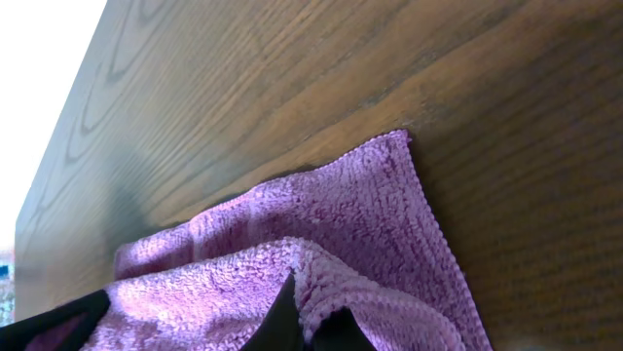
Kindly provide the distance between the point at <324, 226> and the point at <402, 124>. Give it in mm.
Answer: They're about 54 millimetres apart.
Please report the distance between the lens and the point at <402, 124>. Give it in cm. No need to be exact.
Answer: Roughly 12 centimetres from the viewpoint.
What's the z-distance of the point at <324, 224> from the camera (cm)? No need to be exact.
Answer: Around 14 centimetres.
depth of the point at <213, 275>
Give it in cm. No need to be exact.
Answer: It's roughly 17 centimetres from the lens.
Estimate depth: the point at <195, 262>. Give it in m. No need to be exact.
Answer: 0.20 metres from the camera.
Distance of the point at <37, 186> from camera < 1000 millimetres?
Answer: Yes.
